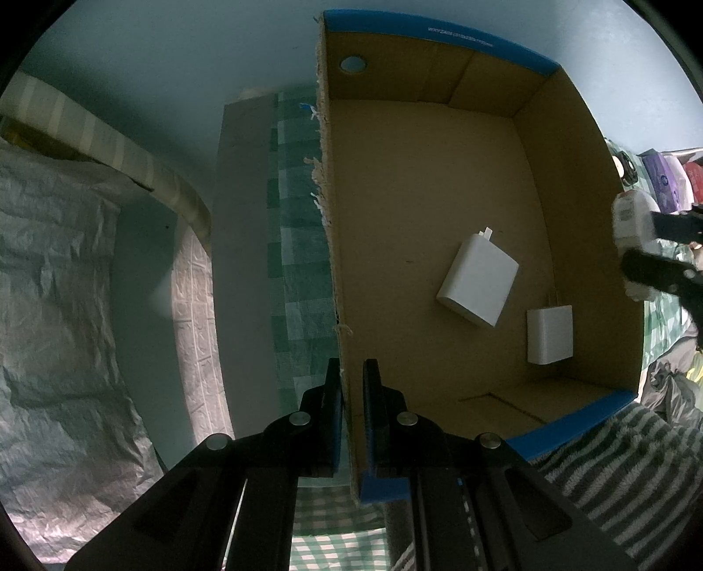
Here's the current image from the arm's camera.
How big is the depth gap between the point at (x=425, y=118) and the point at (x=302, y=473)? Use a full sentence.

The depth gap between the point at (x=302, y=473) and the farther point at (x=425, y=118) is 15.5 centimetres.

The point at (x=417, y=481): more than 10 centimetres from the lens or not?

Nope

Estimate depth: the point at (x=393, y=241). Use a full sentence.

The depth of the point at (x=393, y=241) is 21.2 centimetres.

Could you estimate how far the point at (x=446, y=440) is from the camera? Use a full sentence.

Relative to the camera, the point at (x=446, y=440) sits at a depth of 6.8 centimetres.

Estimate how far from the lens the point at (x=418, y=200) is. Use a full sentence.

Looking through the camera, the point at (x=418, y=200) is about 21.5 centimetres away.

Is the separation between the point at (x=302, y=431) and the camera under 4 centimetres?

Nope

